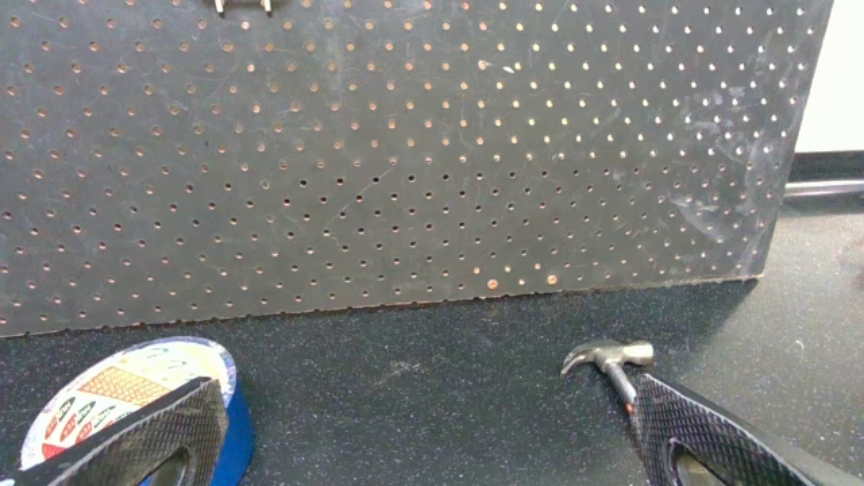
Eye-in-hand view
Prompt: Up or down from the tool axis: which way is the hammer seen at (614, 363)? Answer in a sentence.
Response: The gripper should go down.

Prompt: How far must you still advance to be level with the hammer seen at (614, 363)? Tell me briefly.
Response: Estimated 150 millimeters.

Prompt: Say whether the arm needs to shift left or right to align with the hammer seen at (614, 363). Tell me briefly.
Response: right

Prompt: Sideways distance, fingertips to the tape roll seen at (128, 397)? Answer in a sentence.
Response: That's 162 millimeters left.

